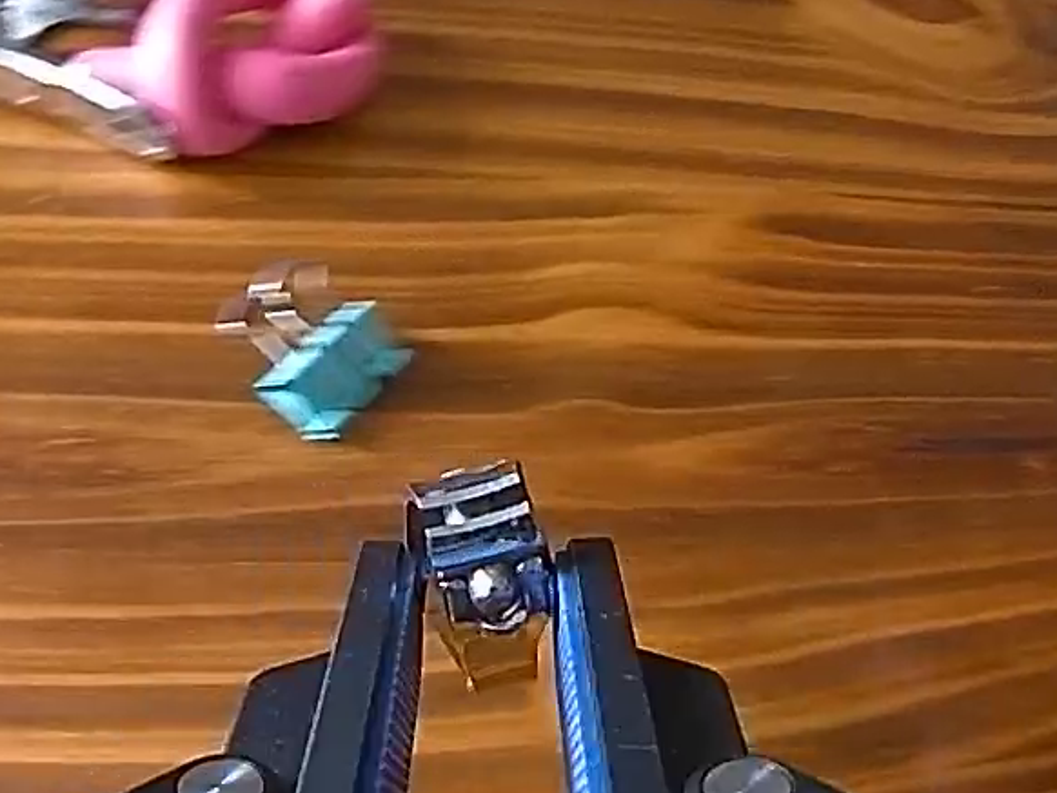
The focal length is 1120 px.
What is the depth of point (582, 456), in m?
0.23
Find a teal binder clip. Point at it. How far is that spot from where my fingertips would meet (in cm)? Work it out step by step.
Where the fingertips would meet: at (484, 574), depth: about 13.1 cm
Teal binder clip: at (333, 362), depth: about 22.4 cm
Ahead = object depth - fingertip depth = 22.4 - 13.1 = 9.3 cm
Right of the fingertips: about -3.1 cm
Down from the fingertips: about -1.9 cm
Distance = sqrt(ahead^2 + right^2 + down^2) = sqrt(9.3^2 + (-3.1)^2 + (-1.9)^2) = 10.0 cm
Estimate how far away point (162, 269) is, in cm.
24.0
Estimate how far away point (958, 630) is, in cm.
22.8
